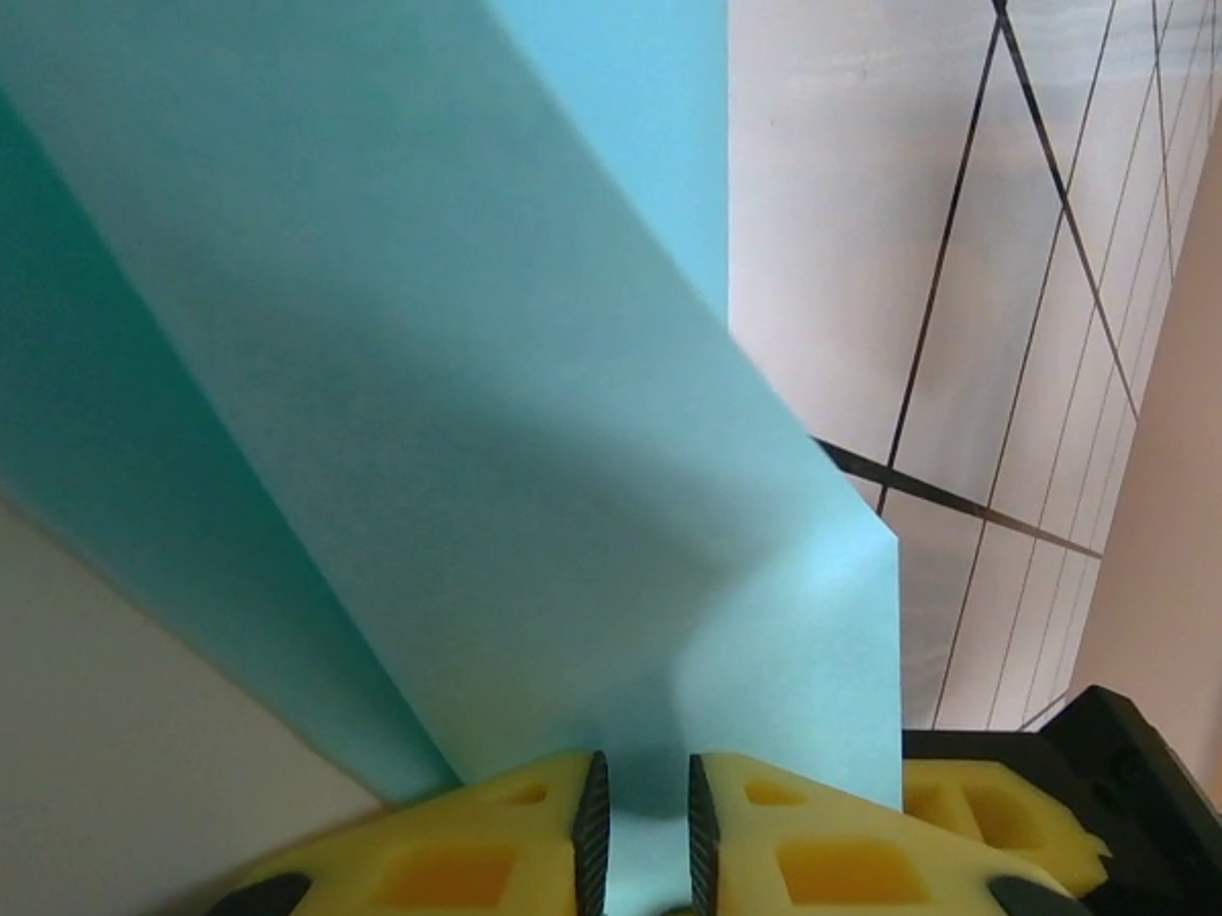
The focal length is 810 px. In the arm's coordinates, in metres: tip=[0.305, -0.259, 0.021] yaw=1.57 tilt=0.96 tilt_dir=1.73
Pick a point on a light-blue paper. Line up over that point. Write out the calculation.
Light-blue paper: at (421, 229)
Spot straight below the gripper: (648, 788)
Error right in the picture ≈ -0.019 m
Error up in the picture ≈ 0.062 m
Picture right, in the arm's axes = (cos(yaw), sin(yaw)) = (cos(1.57), sin(1.57)) = (0.001, 1.000)
Picture up, in the arm's axes = (-sin(yaw), cos(yaw)) = (-1.000, 0.001)
Move = error right × picture right + error up × picture up = -0.019 × (0.001, 1.000) + 0.062 × (-1.000, 0.001) = (-0.062, -0.019) m
Goal = tip + move = (0.305, -0.259) + (-0.062, -0.019) = (0.243, -0.278) m
Distance to move = √((-0.062)² + (-0.019)²) = 0.065 m
Lined up already (within 0.02 m)? 0.065 ≥ 0.02, so no
